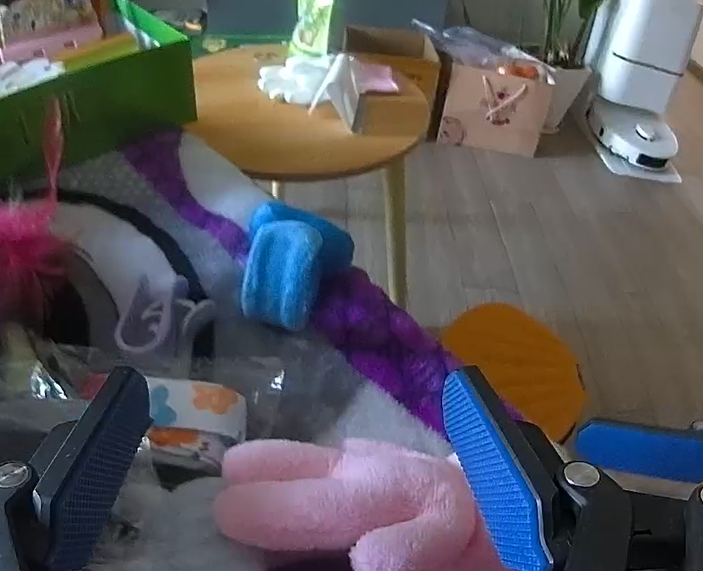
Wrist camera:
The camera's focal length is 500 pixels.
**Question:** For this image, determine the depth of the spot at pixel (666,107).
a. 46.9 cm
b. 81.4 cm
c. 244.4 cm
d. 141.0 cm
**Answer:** d

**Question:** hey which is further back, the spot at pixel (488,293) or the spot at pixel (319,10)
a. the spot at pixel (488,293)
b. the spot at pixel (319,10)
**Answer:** a

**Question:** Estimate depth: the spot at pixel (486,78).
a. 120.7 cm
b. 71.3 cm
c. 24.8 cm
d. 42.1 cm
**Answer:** a

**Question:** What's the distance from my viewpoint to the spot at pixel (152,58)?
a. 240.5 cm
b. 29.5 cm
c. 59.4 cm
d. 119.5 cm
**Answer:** b

